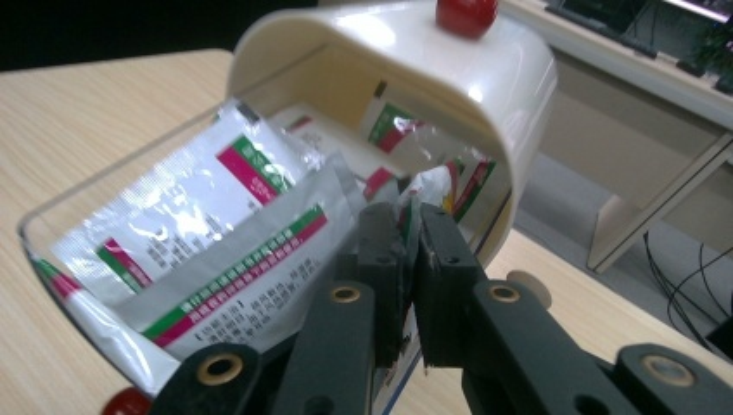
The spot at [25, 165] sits 0.304 m from the camera.
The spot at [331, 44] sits 0.195 m from the camera.
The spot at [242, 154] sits 0.140 m from the camera.
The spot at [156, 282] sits 0.093 m from the camera.
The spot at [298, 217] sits 0.114 m from the camera.
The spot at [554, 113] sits 1.352 m from the camera.
